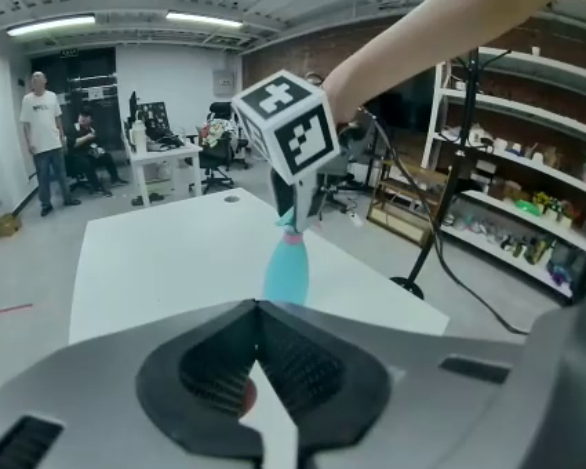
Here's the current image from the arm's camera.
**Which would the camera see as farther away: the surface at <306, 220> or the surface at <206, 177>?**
surface at <206, 177>

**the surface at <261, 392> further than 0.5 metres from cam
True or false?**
false

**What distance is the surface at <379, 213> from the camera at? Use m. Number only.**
2.35

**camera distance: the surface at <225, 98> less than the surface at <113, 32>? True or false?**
false

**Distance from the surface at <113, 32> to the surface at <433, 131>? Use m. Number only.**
5.66

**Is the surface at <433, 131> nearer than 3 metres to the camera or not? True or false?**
true

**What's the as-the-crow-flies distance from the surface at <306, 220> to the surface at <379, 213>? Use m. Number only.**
2.28

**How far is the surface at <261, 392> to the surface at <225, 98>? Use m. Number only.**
5.89

